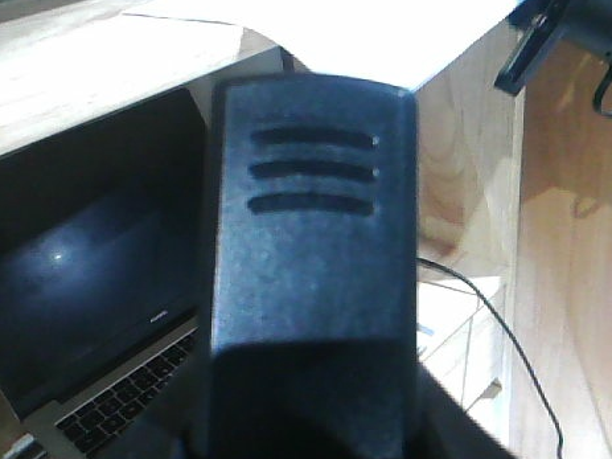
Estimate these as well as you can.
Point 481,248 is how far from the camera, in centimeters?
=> 77 cm
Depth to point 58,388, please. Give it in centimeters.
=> 63 cm
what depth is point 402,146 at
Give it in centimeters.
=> 10 cm
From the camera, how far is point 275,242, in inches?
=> 4 in
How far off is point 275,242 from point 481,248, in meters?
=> 0.71 m
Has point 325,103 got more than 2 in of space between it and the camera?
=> yep
